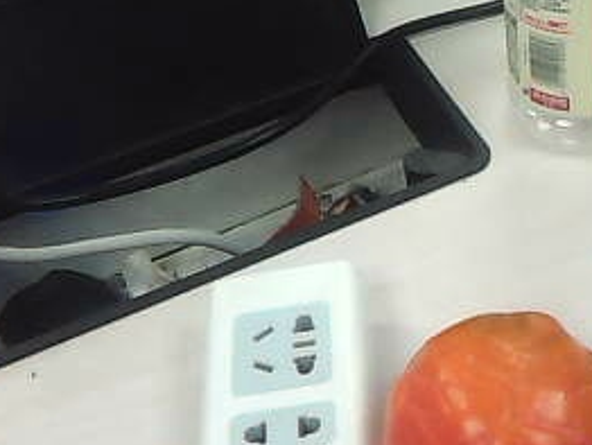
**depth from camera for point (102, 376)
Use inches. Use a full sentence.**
The camera sees point (102, 376) at a depth of 16.3 inches.

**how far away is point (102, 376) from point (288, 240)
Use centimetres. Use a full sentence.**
The direct distance between point (288, 240) and point (102, 376) works out to 9.1 centimetres.

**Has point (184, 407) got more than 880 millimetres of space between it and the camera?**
No.

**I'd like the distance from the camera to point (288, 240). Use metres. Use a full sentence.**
Point (288, 240) sits 0.442 metres from the camera.

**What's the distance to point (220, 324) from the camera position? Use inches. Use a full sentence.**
From where the picture was taken, point (220, 324) is about 14.8 inches away.

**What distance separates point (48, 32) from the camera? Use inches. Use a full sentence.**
Along the camera's viewing axis, point (48, 32) is 18.8 inches out.

